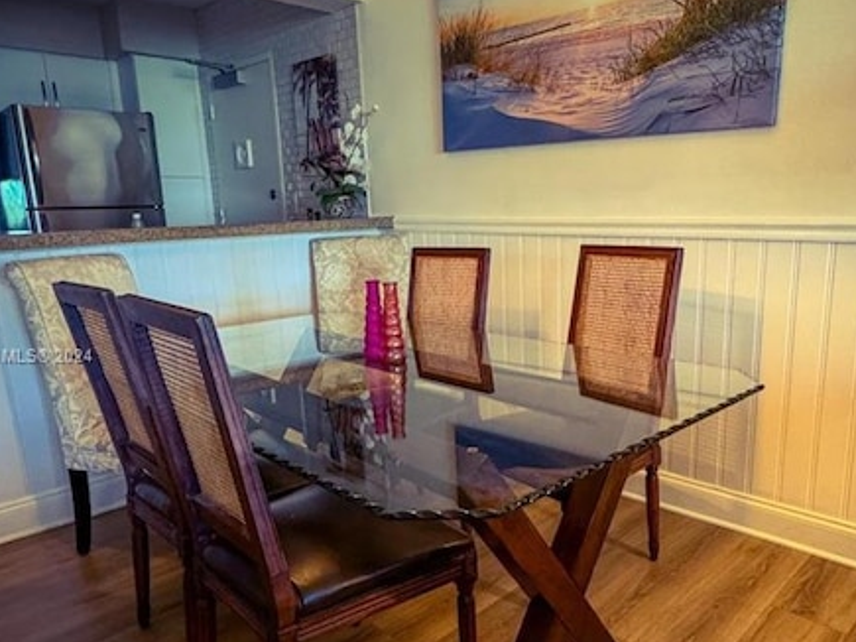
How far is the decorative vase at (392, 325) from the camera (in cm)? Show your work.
Edges: (391, 282), (396, 368)
Real span ~ 26.3 cm
Apparent span = sqrt((396 - 391)**2 + (368 - 282)**2) = 86 px
Focal length ~ 660 px
Depth = focal length * real span / apparent span = 660 * 26.3 / 86 = 201.8 cm
